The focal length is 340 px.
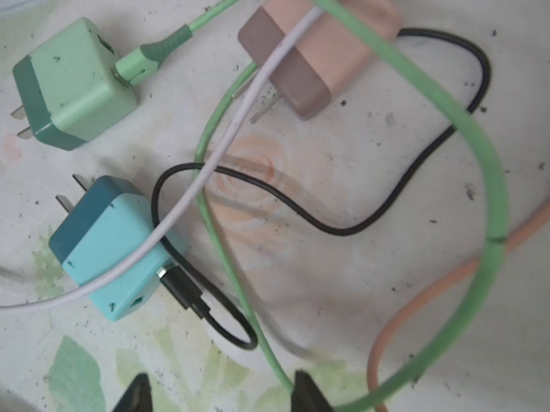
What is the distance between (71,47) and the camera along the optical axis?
5.45 inches

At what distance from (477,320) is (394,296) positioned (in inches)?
1.13

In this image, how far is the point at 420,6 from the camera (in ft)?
0.495

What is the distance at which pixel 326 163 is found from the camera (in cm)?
15.1

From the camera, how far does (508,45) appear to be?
0.147 meters

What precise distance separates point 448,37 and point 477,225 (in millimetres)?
70

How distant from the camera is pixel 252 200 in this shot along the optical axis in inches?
6.02

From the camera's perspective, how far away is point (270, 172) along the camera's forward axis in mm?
153

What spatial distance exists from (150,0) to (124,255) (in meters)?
0.123

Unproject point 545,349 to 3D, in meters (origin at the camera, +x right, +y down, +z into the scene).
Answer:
(0.094, 0.047, 0.139)

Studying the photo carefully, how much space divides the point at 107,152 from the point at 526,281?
0.602 ft

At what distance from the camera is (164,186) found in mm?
157

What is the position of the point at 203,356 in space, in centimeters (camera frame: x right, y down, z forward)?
(-3.3, 6.3, 15.1)

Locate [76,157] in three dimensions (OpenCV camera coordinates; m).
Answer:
(-0.104, -0.024, 0.163)

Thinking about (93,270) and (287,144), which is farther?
(287,144)

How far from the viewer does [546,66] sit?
145mm

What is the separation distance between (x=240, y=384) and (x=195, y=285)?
0.045m

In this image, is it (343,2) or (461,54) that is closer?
(343,2)

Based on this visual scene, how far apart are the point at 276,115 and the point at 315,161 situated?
26 millimetres

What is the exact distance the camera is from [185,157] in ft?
0.516
